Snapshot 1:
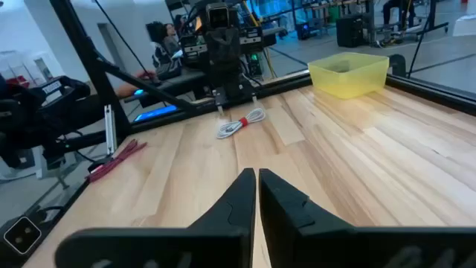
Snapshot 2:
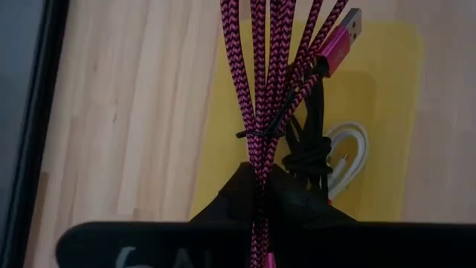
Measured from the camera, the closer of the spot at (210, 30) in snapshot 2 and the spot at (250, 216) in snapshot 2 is the spot at (250, 216) in snapshot 2.
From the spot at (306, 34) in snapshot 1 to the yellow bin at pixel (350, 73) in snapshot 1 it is 17 ft.
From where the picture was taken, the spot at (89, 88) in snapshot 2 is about 1 ft away.
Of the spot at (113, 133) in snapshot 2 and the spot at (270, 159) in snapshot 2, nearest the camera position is the spot at (270, 159) in snapshot 2.
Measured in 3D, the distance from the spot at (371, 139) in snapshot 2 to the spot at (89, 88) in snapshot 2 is 1 ft.
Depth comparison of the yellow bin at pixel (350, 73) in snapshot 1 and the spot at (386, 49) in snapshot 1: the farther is the spot at (386, 49) in snapshot 1.
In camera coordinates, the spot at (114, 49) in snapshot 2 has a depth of 1 ft.
